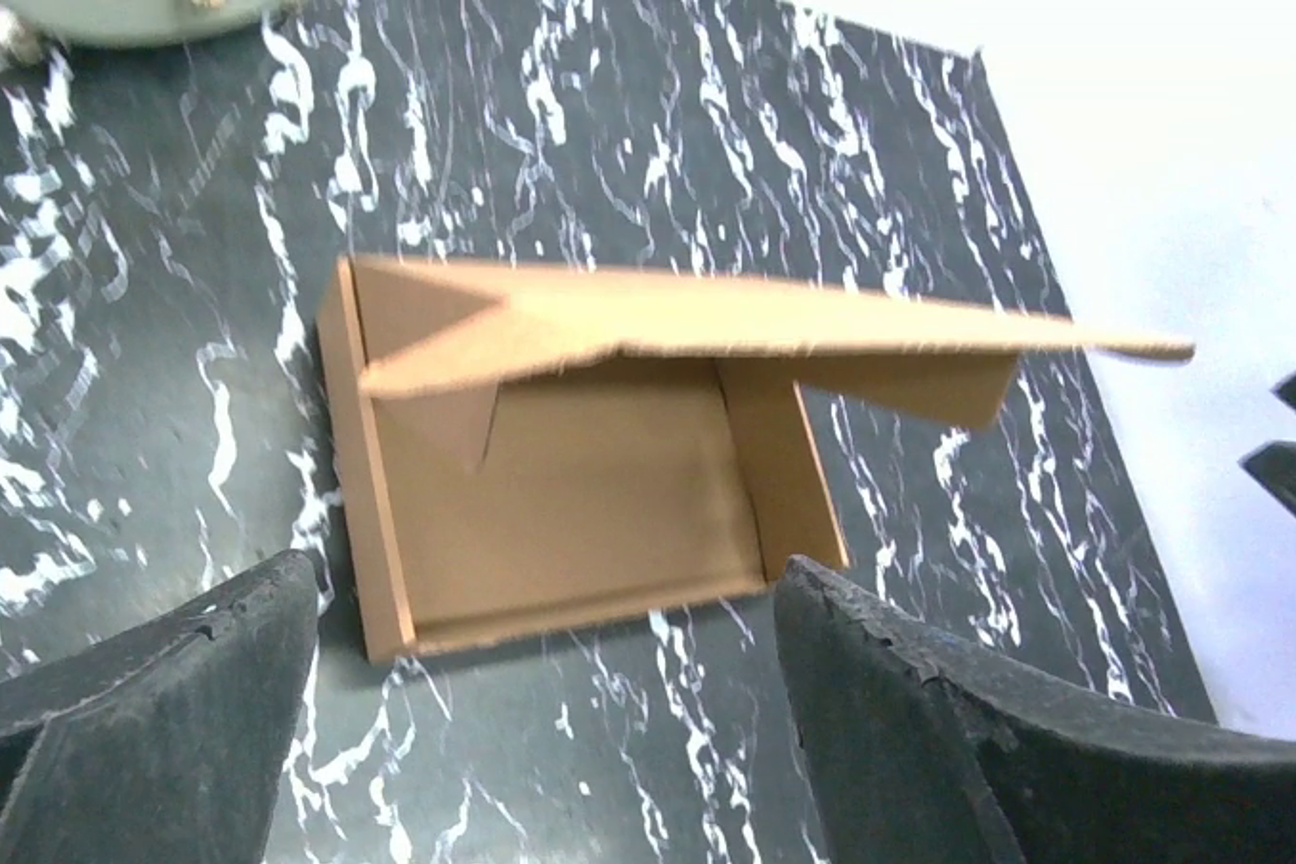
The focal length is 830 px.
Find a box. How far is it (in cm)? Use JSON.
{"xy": [580, 463], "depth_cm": 48.0}
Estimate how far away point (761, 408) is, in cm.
51.1
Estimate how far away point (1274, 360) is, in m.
0.67
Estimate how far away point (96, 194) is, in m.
0.41
